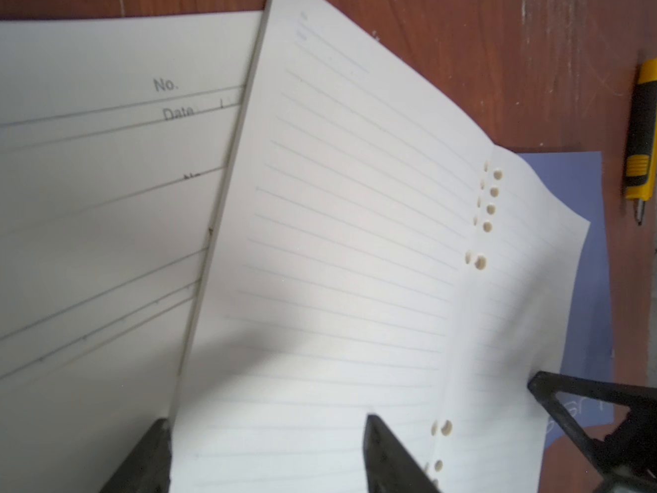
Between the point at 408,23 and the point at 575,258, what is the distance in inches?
9.46

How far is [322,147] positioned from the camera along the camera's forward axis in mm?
130

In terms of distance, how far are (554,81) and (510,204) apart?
0.110 meters

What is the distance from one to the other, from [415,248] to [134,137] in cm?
13.2

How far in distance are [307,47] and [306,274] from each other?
80 mm

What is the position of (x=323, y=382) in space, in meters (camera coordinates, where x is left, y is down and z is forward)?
(0.003, 0.052, 0.140)

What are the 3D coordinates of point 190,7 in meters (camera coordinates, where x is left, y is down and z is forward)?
(0.043, -0.070, 0.096)

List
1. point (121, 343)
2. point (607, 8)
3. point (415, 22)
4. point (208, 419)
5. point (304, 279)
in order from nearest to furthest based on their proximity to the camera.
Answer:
point (121, 343) < point (208, 419) < point (304, 279) < point (415, 22) < point (607, 8)

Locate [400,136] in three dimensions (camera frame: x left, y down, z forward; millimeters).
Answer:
(-31, -48, 161)

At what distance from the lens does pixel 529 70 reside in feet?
0.817

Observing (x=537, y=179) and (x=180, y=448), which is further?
(x=537, y=179)

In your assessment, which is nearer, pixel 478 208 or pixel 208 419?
pixel 208 419

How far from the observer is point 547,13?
0.859 ft

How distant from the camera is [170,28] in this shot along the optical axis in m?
0.090

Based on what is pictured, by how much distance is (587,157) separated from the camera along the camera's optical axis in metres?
0.320

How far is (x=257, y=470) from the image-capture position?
0.122 metres

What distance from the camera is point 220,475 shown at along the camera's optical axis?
0.365ft

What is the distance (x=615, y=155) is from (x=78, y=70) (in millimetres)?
450

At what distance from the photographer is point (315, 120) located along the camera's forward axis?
12.8cm

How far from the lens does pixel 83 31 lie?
0.246 feet

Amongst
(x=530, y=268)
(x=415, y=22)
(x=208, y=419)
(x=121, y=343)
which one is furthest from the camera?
(x=530, y=268)

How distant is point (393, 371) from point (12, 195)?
0.520 ft

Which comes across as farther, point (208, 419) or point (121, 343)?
point (208, 419)
